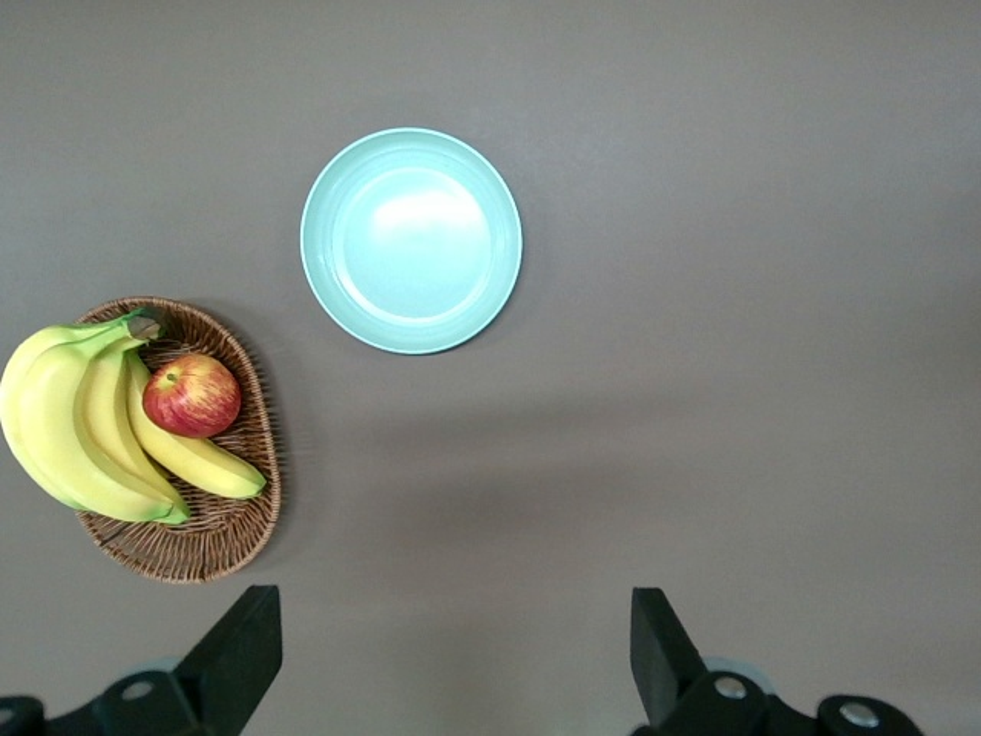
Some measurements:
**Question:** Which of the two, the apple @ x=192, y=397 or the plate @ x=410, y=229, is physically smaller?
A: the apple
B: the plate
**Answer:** A

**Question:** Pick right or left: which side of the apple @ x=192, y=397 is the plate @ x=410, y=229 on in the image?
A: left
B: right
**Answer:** B

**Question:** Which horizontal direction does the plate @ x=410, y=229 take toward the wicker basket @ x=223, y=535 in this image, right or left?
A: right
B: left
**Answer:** B

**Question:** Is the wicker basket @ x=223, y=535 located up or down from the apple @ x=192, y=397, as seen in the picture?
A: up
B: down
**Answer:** B

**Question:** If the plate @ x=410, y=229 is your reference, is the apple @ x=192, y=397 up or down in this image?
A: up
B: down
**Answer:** B

